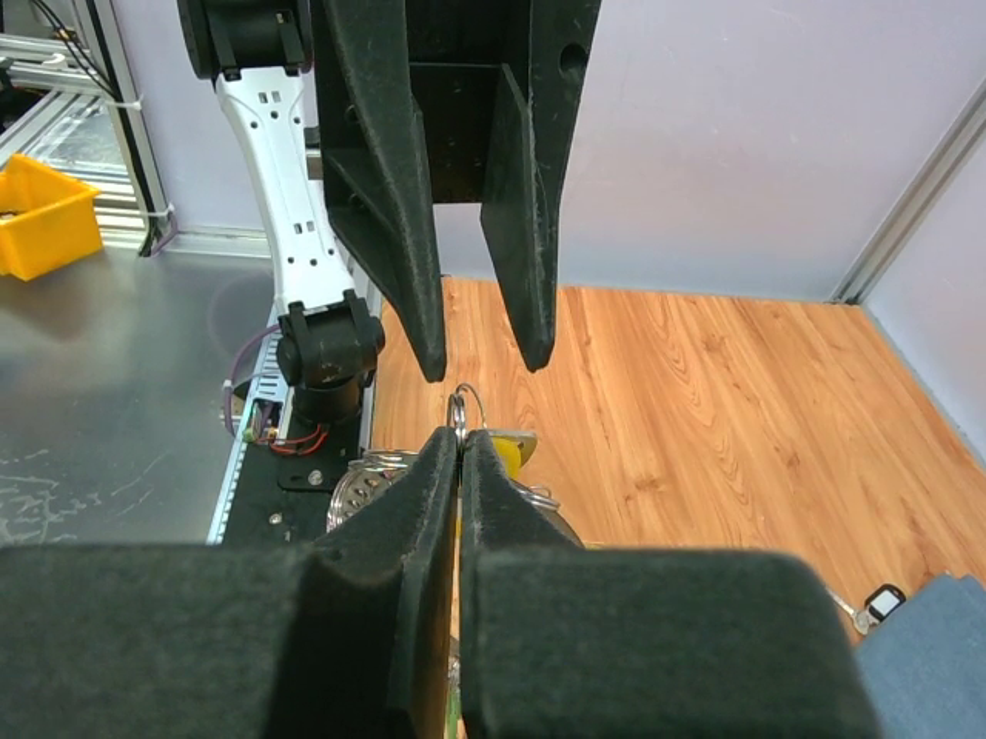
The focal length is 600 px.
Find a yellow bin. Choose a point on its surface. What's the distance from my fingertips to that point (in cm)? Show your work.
Where the fingertips would meet: at (462, 444), depth ~ 14.9 cm
Yellow bin: at (39, 193), depth ~ 73.8 cm
Ahead = object depth - fingertip depth = 73.8 - 14.9 = 58.9 cm
Right of the fingertips ~ -55.3 cm
Down from the fingertips ~ -23.4 cm
Total distance = sqrt(ahead**2 + right**2 + down**2) = sqrt(58.9**2 + (-55.3)**2 + (-23.4)**2) = 84.1 cm
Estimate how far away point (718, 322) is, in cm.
82.8
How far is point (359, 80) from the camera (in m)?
0.142
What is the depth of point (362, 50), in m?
0.140
